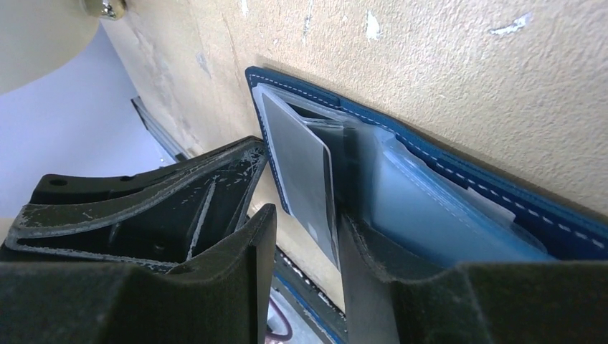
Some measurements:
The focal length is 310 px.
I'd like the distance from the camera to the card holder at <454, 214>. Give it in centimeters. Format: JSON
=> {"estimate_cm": 8.8}
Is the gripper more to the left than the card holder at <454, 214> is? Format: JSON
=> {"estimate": true}
